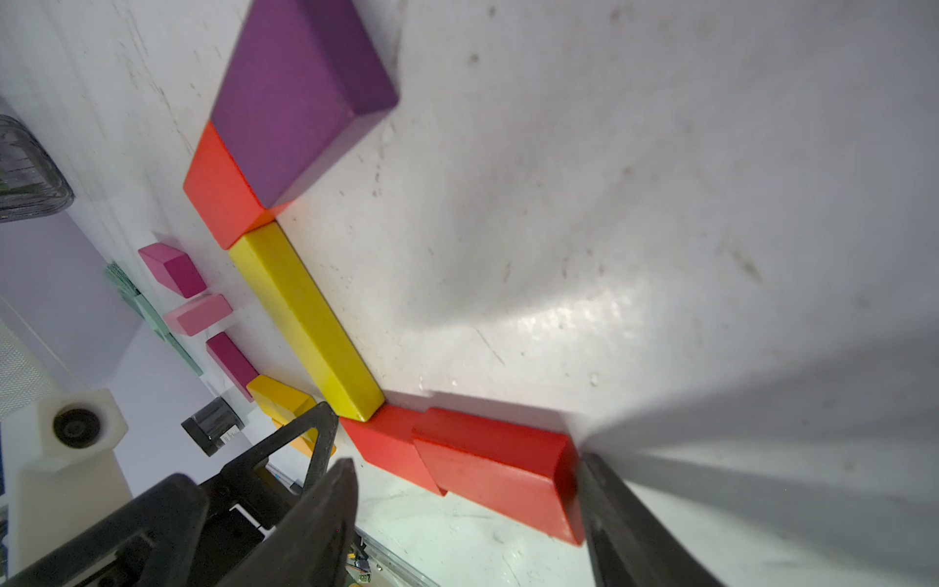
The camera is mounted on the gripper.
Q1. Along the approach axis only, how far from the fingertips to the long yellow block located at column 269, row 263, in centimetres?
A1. Approx. 5.7 cm.

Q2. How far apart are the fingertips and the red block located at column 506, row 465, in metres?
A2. Something like 0.013 m.

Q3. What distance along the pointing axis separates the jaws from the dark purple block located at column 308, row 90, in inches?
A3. 0.6 in more.

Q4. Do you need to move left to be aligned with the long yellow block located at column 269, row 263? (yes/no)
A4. Yes

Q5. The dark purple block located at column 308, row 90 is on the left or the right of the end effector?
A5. Left, as far as I can tell.

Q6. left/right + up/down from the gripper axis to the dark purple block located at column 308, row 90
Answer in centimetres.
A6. You'd move 3.3 cm left and 9.1 cm up.

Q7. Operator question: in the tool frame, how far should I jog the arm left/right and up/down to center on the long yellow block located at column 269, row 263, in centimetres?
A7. Shift 7.8 cm left and 3.7 cm up.

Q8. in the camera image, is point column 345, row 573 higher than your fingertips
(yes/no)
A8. No.

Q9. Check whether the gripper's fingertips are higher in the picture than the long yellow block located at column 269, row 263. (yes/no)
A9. No.

